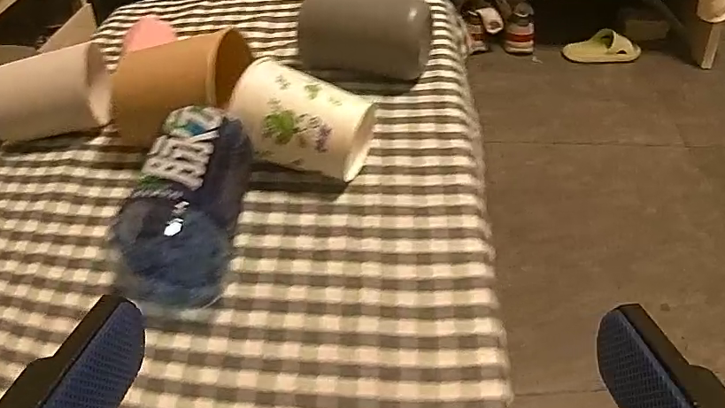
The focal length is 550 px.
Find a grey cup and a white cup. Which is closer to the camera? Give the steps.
Grey cup: at (364, 33), depth ≈ 42.3 cm
White cup: at (42, 103), depth ≈ 37.2 cm
Comparison: 37.2 < 42.3
Closer to the camera: white cup
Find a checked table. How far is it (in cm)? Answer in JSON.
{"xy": [337, 347], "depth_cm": 26.6}
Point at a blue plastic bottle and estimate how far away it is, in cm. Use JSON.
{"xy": [188, 211], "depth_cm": 26.3}
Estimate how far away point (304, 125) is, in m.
0.330
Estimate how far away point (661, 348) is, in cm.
8.6
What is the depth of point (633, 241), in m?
0.958
